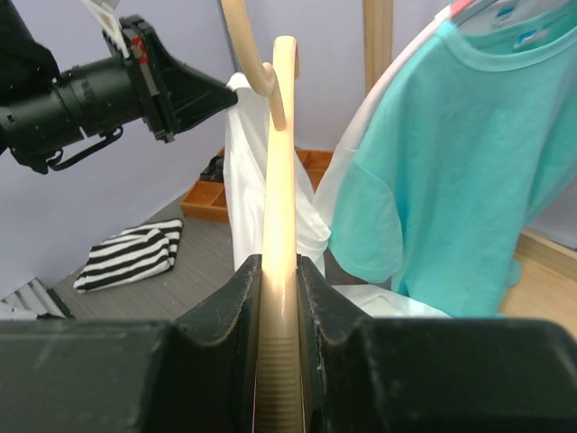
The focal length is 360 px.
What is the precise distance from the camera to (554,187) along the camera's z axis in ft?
1.618

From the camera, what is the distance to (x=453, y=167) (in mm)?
401

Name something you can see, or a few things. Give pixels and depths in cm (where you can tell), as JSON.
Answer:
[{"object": "striped garment", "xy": [127, 257], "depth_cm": 80.4}, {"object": "hanger", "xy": [280, 180]}]

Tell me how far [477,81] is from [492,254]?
0.226m

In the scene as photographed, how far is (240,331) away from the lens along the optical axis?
7.3 cm

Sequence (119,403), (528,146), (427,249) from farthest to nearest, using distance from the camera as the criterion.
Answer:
(427,249), (528,146), (119,403)

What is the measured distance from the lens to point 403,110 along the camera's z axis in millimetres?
322

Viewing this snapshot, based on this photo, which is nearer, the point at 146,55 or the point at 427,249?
the point at 146,55

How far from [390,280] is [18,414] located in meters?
0.580

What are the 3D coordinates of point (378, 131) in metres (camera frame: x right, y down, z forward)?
(0.088, -0.083, 0.329)

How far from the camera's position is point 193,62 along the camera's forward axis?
90.8 cm

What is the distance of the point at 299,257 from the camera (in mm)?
138

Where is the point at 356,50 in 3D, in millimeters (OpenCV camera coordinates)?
(155, -364, 751)

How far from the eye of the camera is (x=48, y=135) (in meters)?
0.288

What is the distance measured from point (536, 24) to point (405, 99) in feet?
0.501

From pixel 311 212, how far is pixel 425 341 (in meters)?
0.399

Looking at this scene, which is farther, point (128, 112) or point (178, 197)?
point (178, 197)

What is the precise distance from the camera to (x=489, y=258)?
0.447 metres
